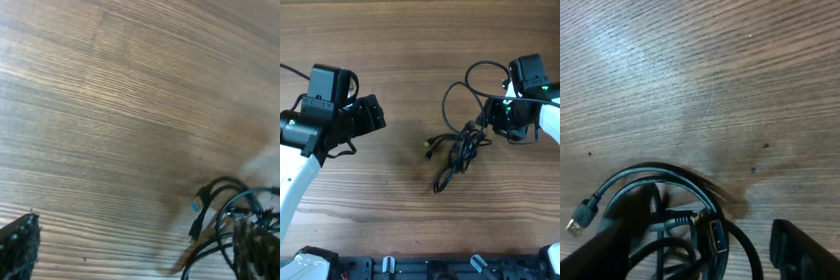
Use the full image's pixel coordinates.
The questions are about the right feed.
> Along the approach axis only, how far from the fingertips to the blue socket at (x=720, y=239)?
4.6 centimetres
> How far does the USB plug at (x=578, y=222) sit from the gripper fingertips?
18.2 centimetres
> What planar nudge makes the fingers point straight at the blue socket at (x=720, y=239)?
Right 1.0 centimetres, down 5.2 centimetres
